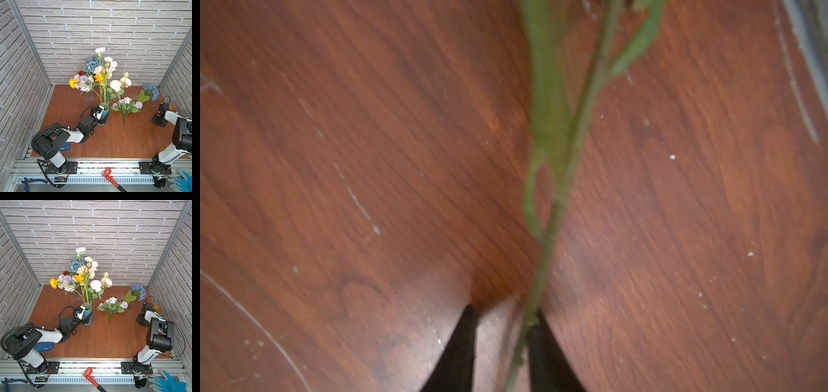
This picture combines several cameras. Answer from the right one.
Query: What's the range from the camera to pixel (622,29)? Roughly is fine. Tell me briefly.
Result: Estimated at 8 cm.
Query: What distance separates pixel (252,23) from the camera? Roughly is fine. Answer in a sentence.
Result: It's roughly 8 cm from the lens.
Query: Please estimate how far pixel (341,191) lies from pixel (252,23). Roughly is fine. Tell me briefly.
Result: About 6 cm, straight-line.
